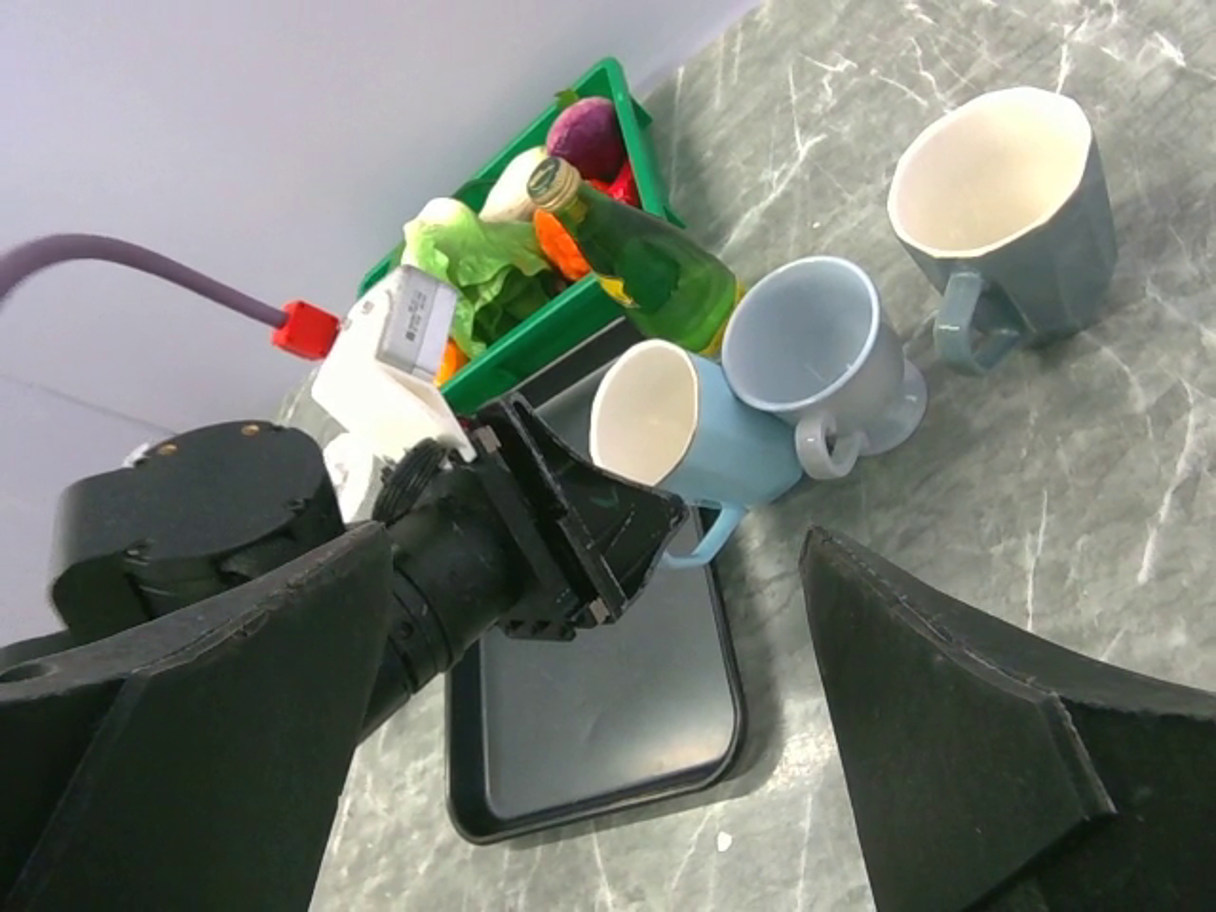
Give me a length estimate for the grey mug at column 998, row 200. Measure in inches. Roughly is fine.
Approximately 5 in
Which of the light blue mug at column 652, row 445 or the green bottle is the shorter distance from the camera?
The light blue mug
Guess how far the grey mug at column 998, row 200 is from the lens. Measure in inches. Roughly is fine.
Approximately 14 in
